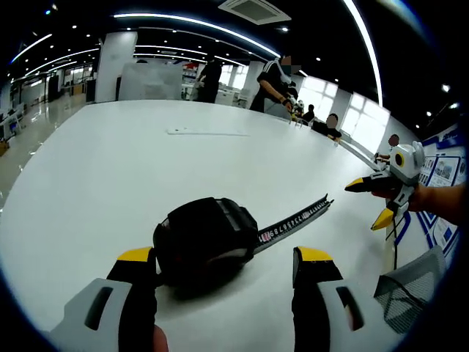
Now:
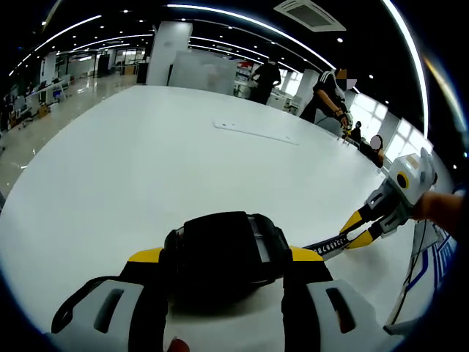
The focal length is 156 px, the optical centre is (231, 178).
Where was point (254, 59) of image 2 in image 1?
[199, 59]
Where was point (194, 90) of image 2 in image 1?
[143, 100]
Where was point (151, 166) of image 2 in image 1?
[118, 183]
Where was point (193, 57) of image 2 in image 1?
[139, 66]
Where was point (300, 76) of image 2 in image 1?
[246, 69]
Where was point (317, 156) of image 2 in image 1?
[272, 143]
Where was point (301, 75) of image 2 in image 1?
[247, 67]
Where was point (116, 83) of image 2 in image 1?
[66, 105]
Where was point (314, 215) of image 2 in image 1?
[278, 196]
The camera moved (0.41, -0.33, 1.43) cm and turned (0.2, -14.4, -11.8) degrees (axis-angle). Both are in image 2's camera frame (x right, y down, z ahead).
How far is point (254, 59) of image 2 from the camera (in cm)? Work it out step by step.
Same point in image 1: (199, 59)
Lens distortion: too large to triangulate
Depth: about 475.7 cm
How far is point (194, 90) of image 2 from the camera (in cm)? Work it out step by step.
Same point in image 1: (143, 100)
Lens distortion: too large to triangulate
Depth: about 79.4 cm
